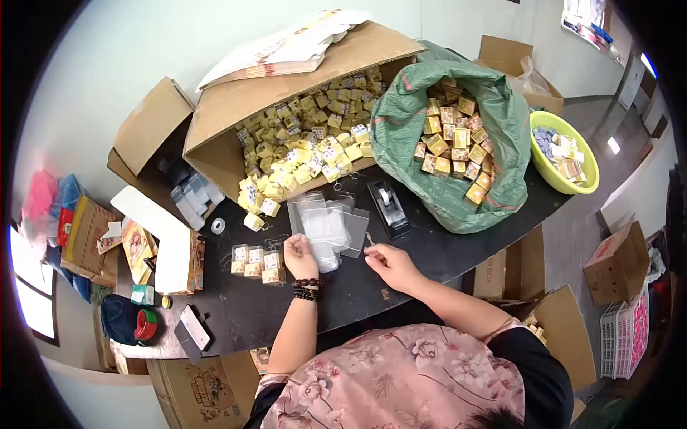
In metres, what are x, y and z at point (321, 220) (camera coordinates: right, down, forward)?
(-0.070, 0.003, 0.559)

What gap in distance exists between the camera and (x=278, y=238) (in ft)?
2.06

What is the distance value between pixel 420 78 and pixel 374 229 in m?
0.40

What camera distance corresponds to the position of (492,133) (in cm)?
44.2

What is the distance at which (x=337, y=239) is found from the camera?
541 mm

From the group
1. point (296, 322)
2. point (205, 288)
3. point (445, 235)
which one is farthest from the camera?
point (205, 288)

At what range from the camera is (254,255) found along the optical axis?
1.866ft

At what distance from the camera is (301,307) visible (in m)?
0.40

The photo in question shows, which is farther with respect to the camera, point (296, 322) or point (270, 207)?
point (270, 207)

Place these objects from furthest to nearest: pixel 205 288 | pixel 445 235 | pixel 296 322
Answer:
pixel 205 288
pixel 445 235
pixel 296 322

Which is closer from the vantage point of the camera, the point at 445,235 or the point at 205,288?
the point at 445,235

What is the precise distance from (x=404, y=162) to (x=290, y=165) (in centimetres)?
34.4

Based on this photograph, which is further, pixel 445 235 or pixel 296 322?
pixel 445 235

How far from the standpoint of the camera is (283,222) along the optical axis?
2.138ft

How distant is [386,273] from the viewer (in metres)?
0.41

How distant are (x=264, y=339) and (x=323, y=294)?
8.89 inches

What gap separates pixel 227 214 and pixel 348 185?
443 millimetres

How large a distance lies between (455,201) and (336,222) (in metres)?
0.34

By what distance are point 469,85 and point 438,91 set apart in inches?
5.87

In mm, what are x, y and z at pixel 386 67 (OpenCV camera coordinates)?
(141, -573, 678)

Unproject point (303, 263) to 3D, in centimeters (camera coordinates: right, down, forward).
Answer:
(-9.5, 9.3, 44.9)

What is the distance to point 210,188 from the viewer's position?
2.336ft

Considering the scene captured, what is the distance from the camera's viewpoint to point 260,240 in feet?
2.08
